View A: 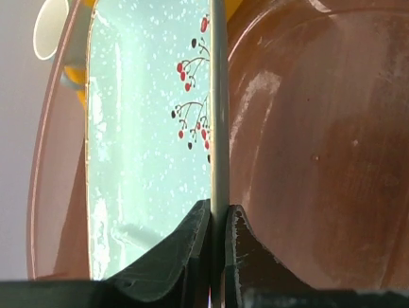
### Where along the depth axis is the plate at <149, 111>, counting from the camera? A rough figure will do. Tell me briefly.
That's 21 cm.

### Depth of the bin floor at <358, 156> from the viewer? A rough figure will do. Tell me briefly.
Estimated at 29 cm.

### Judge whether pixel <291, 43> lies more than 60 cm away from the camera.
no

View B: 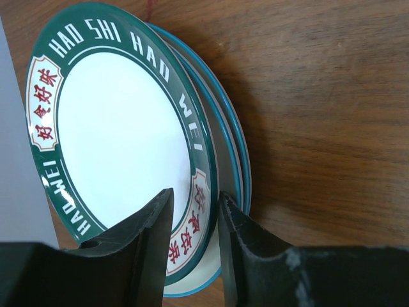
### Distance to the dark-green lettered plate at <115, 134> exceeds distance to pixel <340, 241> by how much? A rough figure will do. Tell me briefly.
Estimated 5 cm.

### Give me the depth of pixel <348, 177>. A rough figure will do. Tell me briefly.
The depth is 13 cm.

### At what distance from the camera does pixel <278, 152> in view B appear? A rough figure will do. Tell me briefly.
Roughly 15 cm from the viewpoint.

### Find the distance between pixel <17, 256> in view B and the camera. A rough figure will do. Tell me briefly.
3 cm.

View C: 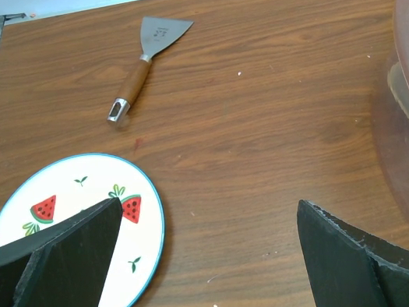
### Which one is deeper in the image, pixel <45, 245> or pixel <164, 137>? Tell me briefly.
The more distant is pixel <164, 137>.

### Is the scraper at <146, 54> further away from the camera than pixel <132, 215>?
yes

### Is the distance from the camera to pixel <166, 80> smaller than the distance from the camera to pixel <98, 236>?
no

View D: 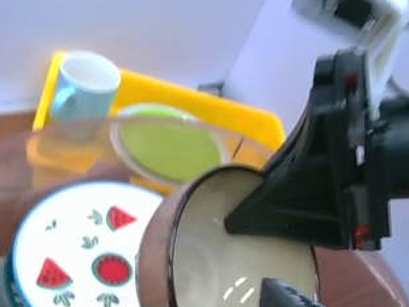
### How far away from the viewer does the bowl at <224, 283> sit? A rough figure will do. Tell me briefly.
33 cm, roughly.

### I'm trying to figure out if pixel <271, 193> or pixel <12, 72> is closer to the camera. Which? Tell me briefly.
That's pixel <271, 193>.

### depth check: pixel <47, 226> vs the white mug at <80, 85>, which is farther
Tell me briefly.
My answer is the white mug at <80, 85>.

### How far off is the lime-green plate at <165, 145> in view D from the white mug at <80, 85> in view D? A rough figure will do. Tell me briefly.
approx 14 cm

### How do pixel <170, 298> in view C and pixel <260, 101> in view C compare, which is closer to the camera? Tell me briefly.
Pixel <170, 298> in view C, by the look of it.

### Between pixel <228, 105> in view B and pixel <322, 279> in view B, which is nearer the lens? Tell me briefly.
Should be pixel <322, 279> in view B.

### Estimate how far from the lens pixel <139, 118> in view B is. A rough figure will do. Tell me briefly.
It's 17 cm away.

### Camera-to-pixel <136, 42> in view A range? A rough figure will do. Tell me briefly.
Estimated at 21 cm.

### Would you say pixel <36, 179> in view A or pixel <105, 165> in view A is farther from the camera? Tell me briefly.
Pixel <36, 179> in view A, it's more distant.

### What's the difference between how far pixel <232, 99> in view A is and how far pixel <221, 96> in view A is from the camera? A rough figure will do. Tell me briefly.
Estimated 26 cm.

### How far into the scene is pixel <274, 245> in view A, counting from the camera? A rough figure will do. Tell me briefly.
It's about 33 cm away.

